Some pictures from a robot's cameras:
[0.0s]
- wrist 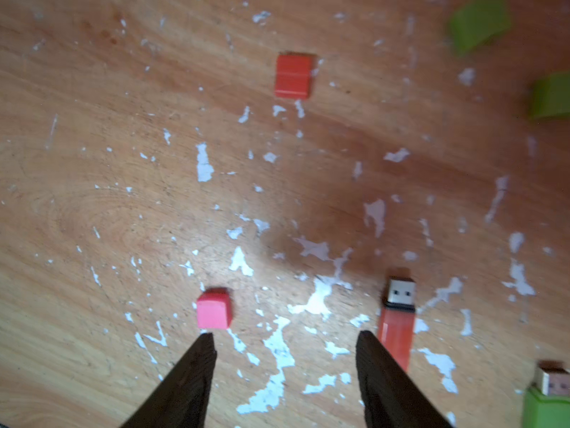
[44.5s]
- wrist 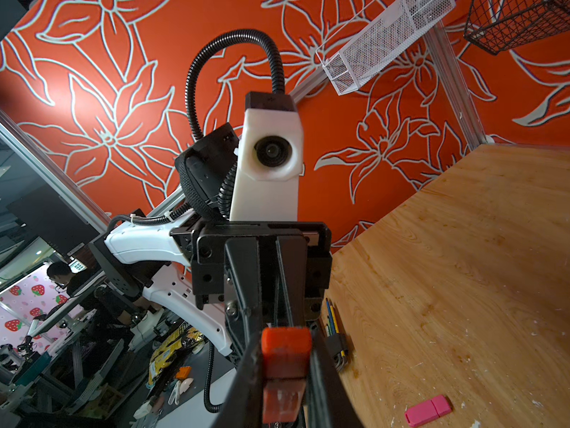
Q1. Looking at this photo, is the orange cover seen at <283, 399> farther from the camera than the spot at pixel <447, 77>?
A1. no

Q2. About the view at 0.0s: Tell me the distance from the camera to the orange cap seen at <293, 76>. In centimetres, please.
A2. Looks like 11.5 centimeters.

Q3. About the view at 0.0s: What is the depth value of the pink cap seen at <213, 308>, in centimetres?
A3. Somewhere near 13.9 centimeters.

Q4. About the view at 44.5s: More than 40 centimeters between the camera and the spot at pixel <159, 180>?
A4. yes

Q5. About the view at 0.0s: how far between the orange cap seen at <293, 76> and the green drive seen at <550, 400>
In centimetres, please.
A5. I get 20.5 centimeters.

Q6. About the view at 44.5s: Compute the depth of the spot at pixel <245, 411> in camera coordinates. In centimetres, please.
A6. The spot at pixel <245, 411> sits about 6.3 centimeters away.

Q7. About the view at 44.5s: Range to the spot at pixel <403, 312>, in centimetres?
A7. Around 46.2 centimeters.

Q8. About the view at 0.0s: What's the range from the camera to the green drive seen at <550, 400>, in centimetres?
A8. 12.6 centimeters or so.

